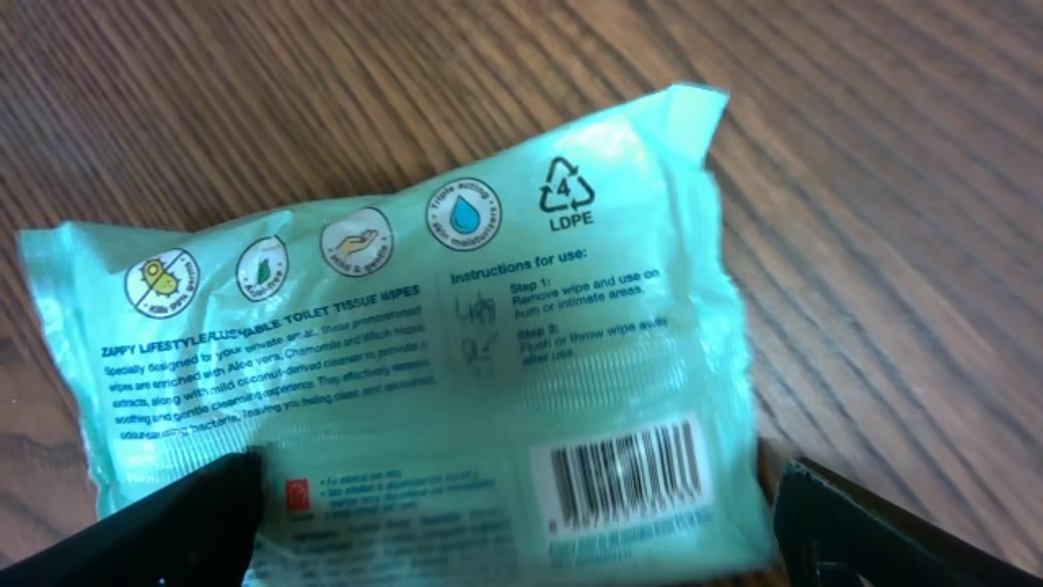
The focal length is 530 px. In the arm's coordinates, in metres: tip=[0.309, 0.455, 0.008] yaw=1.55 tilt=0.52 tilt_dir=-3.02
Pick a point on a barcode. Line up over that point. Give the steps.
Barcode: pixel (634, 478)
Going straight down, the gripper lands at: (516, 483)
Offset right in the picture ≈ 0.022 m
Offset up in the picture ≈ 0.001 m
Picture right, in the arm's axes = (cos(yaw), sin(yaw)) = (cos(1.55), sin(1.55)) = (0.021, 1.000)
Picture up, in the arm's axes = (-sin(yaw), cos(yaw)) = (-1.000, 0.021)
Move = offset right * picture right + offset up * picture up = 0.022 * (0.021, 1.000) + 0.001 * (-1.000, 0.021) = (-0.001, 0.022) m
Goal = tip + move = (0.309, 0.455) + (-0.001, 0.022) = (0.308, 0.477) m
Distance to move = sqrt((-0.001)^2 + 0.022^2) = 0.022 m
Already lined up (within 0.02 m)? 0.022 >= 0.02, so no
